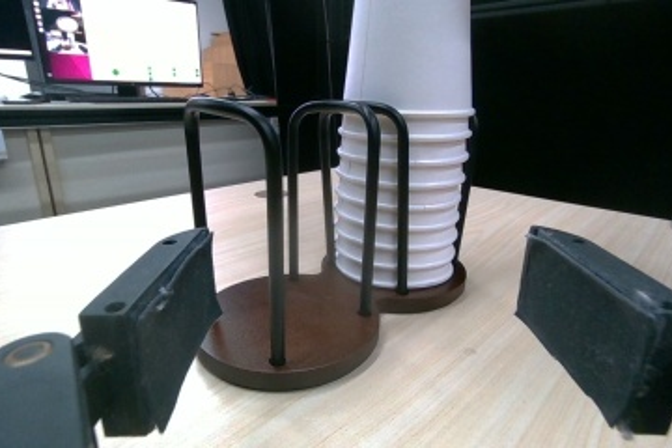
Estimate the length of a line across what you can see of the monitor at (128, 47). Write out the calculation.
Real size ≈ 60.9 cm
Endpoints: (40, 47), (200, 47)
Size in pixels = 200 - 40 = 160 px
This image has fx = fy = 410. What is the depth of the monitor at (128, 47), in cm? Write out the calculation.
Depth = focal length × real size / size in pixels = 410 × 60.9 / 160 = 156.1 cm
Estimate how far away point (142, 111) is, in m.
1.375
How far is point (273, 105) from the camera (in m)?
1.624
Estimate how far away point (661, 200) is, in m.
0.678
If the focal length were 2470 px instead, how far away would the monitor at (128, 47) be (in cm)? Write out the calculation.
Depth = focal length × real size / size in pixels = 2470 × 60.9 / 160 = 940.1 cm
